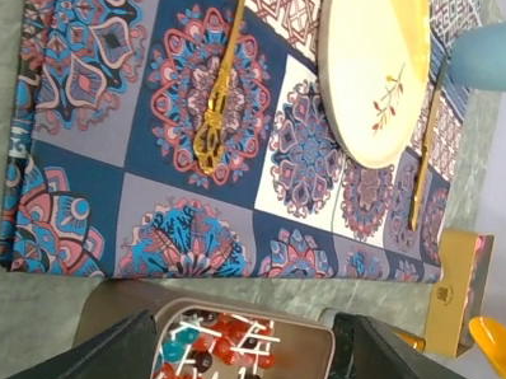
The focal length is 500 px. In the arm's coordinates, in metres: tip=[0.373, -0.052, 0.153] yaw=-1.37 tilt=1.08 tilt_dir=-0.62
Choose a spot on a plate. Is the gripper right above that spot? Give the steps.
Plate: at (374, 17)
Where the gripper would land: (32, 262)
Error right in the picture ~ 0.319 m
Error up in the picture ~ 0.165 m
Picture right, in the arm's axes = (cos(yaw), sin(yaw)) = (cos(-1.37), sin(-1.37)) = (0.199, -0.980)
Picture up, in the arm's axes = (-sin(yaw), cos(yaw)) = (0.980, 0.199)
Move = error right * picture right + error up * picture up = 0.319 * (0.199, -0.980) + 0.165 * (0.980, 0.199) = (0.225, -0.280) m
Target = tip + move = (0.373, -0.052) + (0.225, -0.280) = (0.598, -0.332) m
Length of the move = sqrt(0.225**2 + (-0.280)**2) = 0.359 m
Lined up (within 0.02 m)? 0.359 >= 0.02, so no
